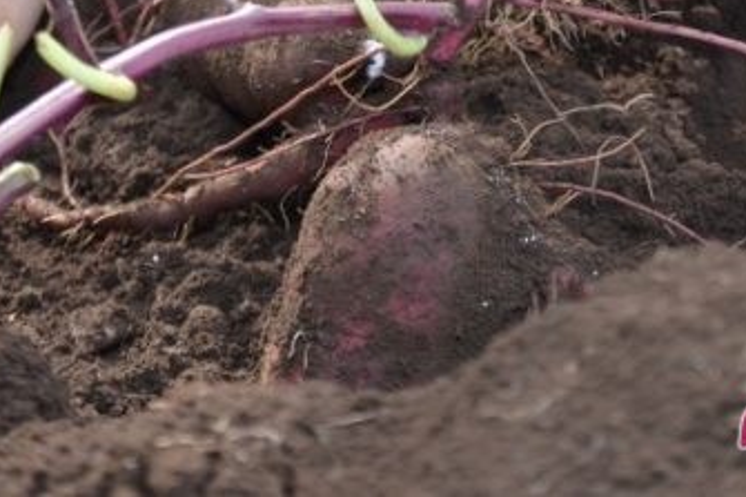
the purple sweet potato at (410, 261) width	4.0 inches.
straight-line distance the root at (219, 190) to the purple sweet potato at (410, 261)	5.9 inches.
sensor-to-root at (219, 190) distance	48.3 inches.
